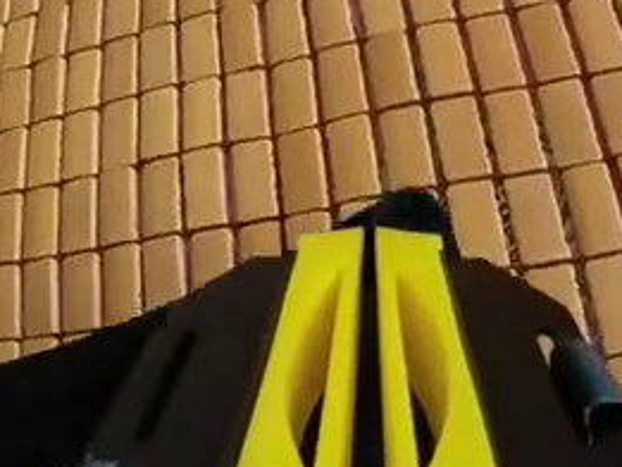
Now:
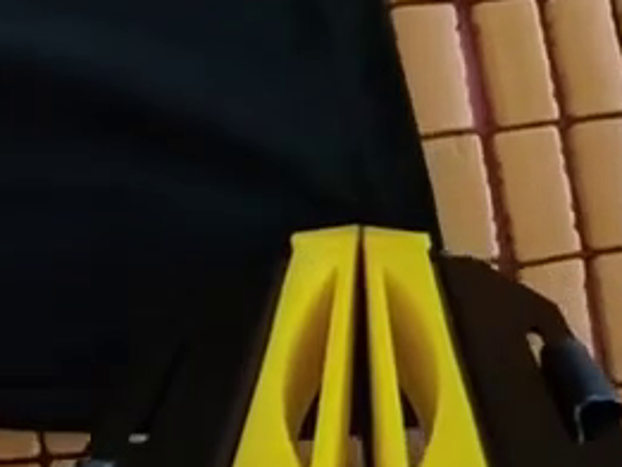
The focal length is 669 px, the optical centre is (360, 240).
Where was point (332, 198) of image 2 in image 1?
out of view
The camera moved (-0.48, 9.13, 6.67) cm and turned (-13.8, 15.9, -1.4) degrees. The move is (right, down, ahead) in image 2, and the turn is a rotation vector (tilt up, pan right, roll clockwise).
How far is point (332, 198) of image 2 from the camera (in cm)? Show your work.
In image 1: out of view, so can't triangulate
Estimated depth ≈ 18.6 cm
